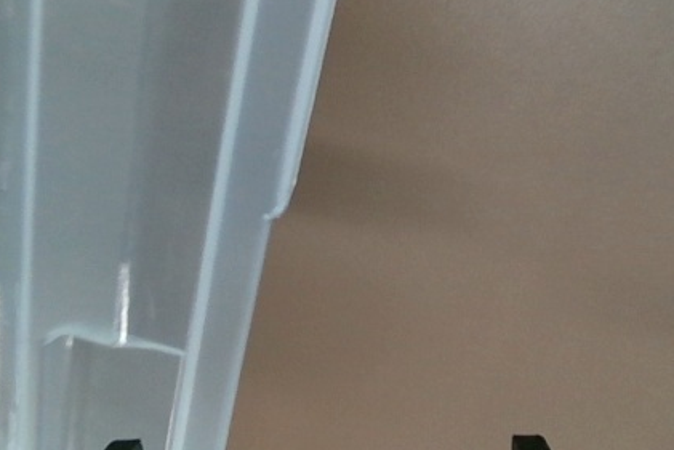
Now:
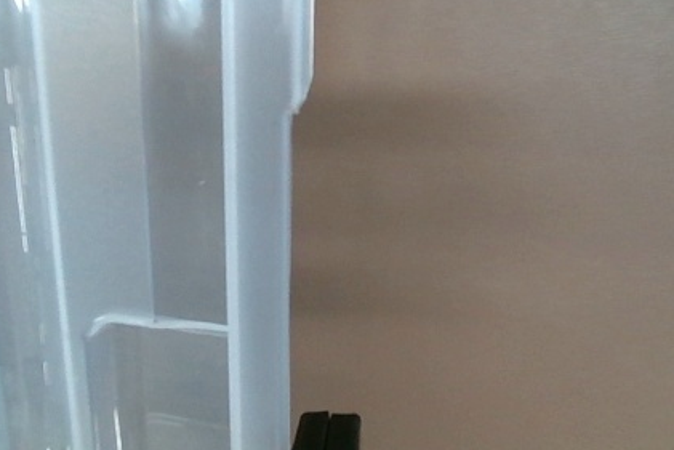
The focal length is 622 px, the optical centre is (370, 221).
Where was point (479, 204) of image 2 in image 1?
[357, 183]
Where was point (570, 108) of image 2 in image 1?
[453, 114]
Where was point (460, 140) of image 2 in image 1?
[349, 122]
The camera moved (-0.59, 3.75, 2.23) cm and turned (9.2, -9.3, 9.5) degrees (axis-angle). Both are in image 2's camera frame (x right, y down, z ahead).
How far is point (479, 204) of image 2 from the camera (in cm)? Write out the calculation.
Match in image 1: (357, 183)
Lens distortion: small
Without the rotation = (357, 183) rotated by (-9.2, 9.3, -9.5) degrees = (461, 277)
Parallax in y = 277 - 204 = 73 px
Pixels from centre = 277 - 221 = 56 px
Depth = (focal length * move down - pixels from centre * move ahead) / parallax = (622 * 3.75 - 56 * 2.23) / 73 = (2332.5 - 124.88) / 73 = 2207.62 / 73 = 30.2 cm
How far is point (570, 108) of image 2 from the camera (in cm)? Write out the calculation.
Match in image 1: (453, 114)
Lens distortion: small
Without the rotation = (453, 114) rotated by (-9.2, 9.3, -9.5) degrees = (545, 192)
Parallax in y = 192 - 108 = 84 px
Pixels from centre = 192 - 221 = -29 px
Depth = (focal length * move down - pixels from centre * move ahead) / parallax = (622 * 3.75 - (-29) * 2.23) / 84 = (2332.5 - (-64.67)) / 84 = 2397.17 / 84 = 28.5 cm
